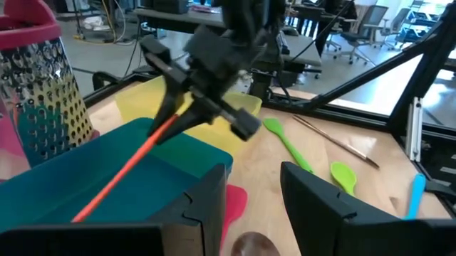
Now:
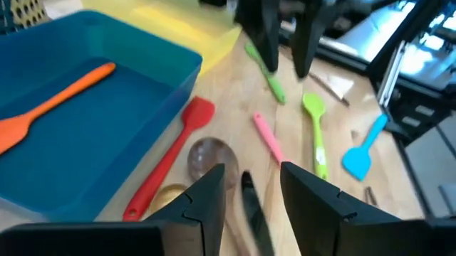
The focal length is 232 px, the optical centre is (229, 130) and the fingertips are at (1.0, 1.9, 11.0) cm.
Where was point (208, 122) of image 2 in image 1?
[243, 212]
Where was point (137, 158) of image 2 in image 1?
out of view
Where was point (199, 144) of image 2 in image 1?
[240, 245]
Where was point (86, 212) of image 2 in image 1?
out of view
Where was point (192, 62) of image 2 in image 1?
[224, 161]
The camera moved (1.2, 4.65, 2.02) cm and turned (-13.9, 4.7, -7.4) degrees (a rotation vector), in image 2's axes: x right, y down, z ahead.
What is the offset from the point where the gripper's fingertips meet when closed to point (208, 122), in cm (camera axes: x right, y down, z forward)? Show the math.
In image 1: (243, 212)
Lens distortion: small
Corrected for the turn = (243, 212) rotated by (13.9, -4.7, 7.4) degrees = (217, 153)
Disparity in y = 153 - 122 = 31 px
Pixels from centre = 153 - 130 = 23 px
Depth = (focal length · move down - pixels from centre · move ahead) / disparity = (232 · 4.65 - 23 · 2.02) / 31 = (1078.8 - 46.46) / 31 = 1032.34 / 31 = 33.3 cm
Right of the camera = (x - centre x) · depth / focal length = (208 - 229) · 33.3 / 232 = -3.0 cm
Down from the camera = (y - centre y) · depth / focal length = (122 - 130) · 33.3 / 232 = -1.1 cm
From the fingertips = (right, down, depth) - fingertips = (-3.0, -1.1, 33.3) - (1.0, 1.9, 11.0) = (-4.0, -3.0, 22.3) cm
Between the fingers? no
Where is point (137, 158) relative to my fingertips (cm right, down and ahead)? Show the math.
In image 1: out of view, so can't triangulate
Estimated depth ≈ 24.2 cm
Right of the camera ≈ -9.8 cm
Down from the camera ≈ 2.9 cm
From the fingertips = (right, down, depth) - fingertips = (-9.8, 2.9, 24.2) - (1.0, 1.9, 11.0) = (-10.8, 1.0, 13.2) cm
Between the fingers? no
